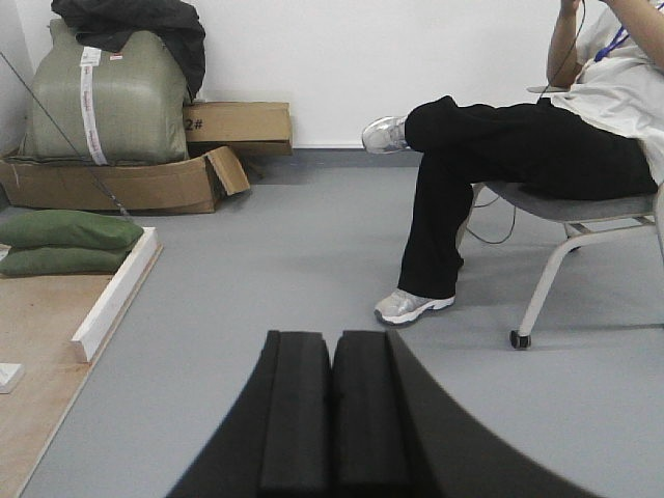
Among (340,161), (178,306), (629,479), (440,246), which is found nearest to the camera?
(629,479)

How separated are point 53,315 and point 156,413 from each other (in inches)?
22.02

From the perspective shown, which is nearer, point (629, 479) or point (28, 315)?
point (629, 479)

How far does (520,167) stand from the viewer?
1.19m

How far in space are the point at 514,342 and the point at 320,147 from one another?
1.56 m

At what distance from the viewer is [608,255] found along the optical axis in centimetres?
193.1

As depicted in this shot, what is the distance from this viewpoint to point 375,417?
3.70 inches

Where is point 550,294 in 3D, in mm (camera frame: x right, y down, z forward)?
(724, 199, 1711)

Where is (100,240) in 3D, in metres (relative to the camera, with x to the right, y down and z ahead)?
(-0.773, 0.021, 1.735)

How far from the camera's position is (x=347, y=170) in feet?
8.91

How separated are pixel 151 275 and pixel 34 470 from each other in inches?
30.97

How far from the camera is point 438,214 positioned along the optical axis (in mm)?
1479

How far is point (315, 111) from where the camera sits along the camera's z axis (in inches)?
102.96

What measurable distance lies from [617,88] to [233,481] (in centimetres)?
150.1

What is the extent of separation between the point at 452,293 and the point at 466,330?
0.417 ft

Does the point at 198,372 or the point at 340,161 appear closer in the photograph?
the point at 198,372

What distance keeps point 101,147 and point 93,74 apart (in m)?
0.30

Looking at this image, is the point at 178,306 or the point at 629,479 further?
the point at 178,306

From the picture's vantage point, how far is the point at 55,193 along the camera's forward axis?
217.9cm

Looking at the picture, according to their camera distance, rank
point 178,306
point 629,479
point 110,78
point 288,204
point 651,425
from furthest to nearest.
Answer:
point 288,204
point 110,78
point 178,306
point 651,425
point 629,479

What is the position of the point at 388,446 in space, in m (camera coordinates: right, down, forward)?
(0.010, 0.036, 0.088)

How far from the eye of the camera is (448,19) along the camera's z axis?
2388 millimetres

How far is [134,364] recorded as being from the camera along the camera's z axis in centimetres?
141.9
